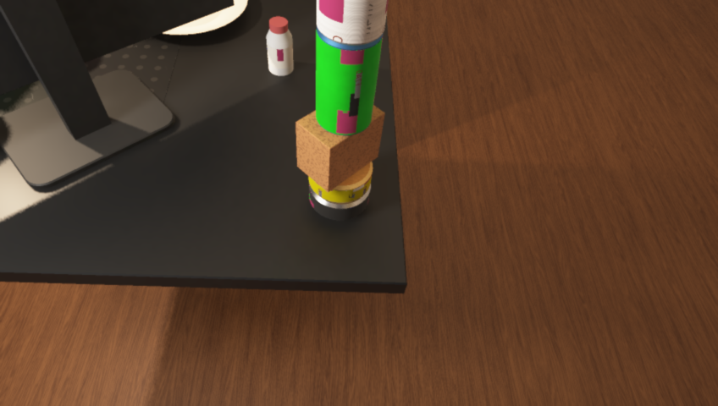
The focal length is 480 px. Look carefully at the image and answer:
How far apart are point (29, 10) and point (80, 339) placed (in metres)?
1.207

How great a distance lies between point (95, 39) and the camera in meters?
0.649

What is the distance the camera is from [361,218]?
0.663 metres

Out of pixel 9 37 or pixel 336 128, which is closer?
pixel 336 128

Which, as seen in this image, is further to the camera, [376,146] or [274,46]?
[274,46]

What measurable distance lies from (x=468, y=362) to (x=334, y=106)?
48.40 inches

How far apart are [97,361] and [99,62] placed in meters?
0.994

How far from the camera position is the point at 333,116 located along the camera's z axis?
0.521 m

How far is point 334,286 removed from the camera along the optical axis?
2.002ft

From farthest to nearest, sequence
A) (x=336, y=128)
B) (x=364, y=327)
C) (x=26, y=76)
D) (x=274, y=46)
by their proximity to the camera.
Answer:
(x=364, y=327), (x=274, y=46), (x=26, y=76), (x=336, y=128)

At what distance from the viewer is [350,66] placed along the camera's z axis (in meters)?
0.466

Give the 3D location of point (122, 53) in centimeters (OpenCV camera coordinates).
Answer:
(-41.5, -26.2, 83.5)

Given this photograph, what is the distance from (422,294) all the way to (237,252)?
112.2cm

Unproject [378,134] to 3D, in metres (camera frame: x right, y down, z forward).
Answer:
(0.024, -0.087, 0.598)

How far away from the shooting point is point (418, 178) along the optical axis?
195.8 cm

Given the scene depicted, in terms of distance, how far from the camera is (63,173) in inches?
25.80

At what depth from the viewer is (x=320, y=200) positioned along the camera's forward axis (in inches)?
25.00
